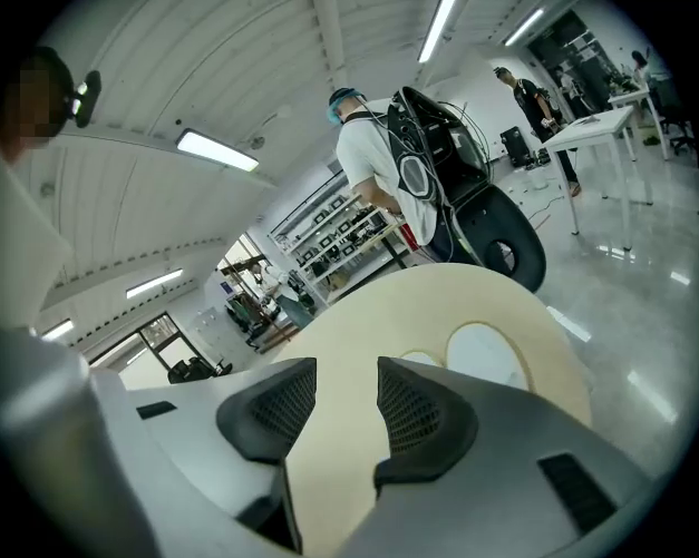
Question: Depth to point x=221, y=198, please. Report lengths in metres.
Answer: 2.384 metres

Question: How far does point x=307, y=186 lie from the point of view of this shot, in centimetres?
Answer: 811.5 centimetres

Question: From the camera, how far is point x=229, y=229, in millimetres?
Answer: 3563 millimetres

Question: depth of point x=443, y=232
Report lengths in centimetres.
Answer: 65.7 centimetres

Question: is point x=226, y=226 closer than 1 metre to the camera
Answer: No

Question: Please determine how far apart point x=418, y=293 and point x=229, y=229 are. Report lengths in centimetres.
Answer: 461.8 centimetres

